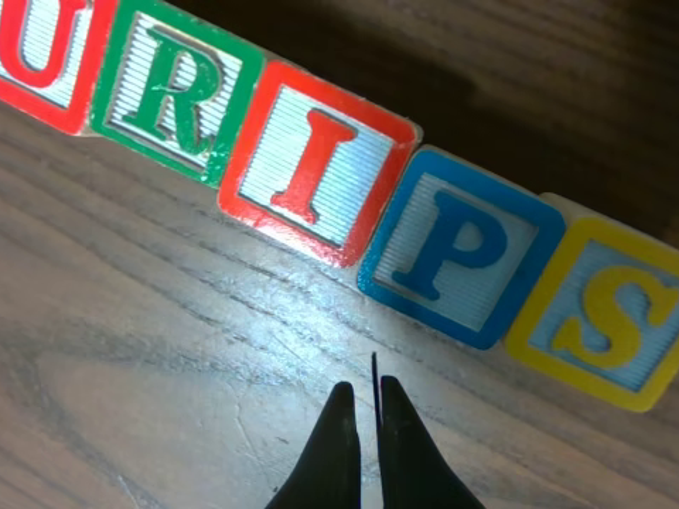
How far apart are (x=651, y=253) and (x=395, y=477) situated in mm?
57

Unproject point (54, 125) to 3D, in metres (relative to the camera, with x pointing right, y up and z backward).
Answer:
(-0.057, 0.026, -0.093)

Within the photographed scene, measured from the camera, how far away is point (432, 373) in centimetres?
12.3

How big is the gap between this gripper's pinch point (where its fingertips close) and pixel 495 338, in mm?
34

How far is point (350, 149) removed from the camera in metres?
0.083

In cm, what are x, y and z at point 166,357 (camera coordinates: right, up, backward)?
(-5.2, -3.1, -13.9)

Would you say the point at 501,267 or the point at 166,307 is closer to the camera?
the point at 501,267

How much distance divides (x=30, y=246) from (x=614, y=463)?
175 mm

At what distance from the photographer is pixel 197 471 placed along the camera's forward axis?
14.8 cm

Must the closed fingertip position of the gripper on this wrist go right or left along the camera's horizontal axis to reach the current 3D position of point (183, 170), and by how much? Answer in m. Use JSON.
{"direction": "left", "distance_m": 0.033}

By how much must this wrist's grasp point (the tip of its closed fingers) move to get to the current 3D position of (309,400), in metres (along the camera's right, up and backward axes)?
(-0.011, -0.008, -0.038)

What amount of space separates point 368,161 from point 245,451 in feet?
0.340

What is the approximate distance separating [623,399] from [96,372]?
0.143m

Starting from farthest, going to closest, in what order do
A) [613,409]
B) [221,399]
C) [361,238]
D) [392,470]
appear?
[221,399]
[613,409]
[361,238]
[392,470]

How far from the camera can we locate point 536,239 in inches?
3.11

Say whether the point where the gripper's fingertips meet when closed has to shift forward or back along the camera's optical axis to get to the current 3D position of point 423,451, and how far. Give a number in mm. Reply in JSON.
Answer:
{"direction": "back", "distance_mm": 28}

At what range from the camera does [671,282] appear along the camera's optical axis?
77mm

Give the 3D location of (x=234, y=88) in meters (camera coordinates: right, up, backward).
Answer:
(-0.019, 0.030, -0.084)

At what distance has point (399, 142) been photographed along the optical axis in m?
0.080

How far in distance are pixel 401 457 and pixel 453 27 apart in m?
0.089

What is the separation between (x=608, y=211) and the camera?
4.08 inches

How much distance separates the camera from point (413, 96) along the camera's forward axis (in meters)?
0.106

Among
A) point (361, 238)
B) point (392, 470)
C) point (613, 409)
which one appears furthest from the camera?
point (613, 409)

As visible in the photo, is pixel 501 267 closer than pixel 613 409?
Yes

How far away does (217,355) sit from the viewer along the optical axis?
135 millimetres

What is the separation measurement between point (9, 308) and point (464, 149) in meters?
0.144

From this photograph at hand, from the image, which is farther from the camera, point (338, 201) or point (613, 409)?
point (613, 409)
